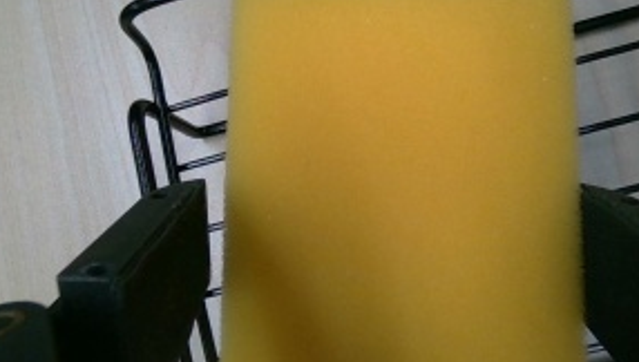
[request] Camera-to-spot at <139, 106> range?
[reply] The camera is separated from the spot at <139, 106> by 133 mm.
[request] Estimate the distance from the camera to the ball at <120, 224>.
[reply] I'd need a view that shows the ball, and this one doesn't.
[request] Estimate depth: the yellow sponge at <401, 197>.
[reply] The camera sees the yellow sponge at <401, 197> at a depth of 87 mm.
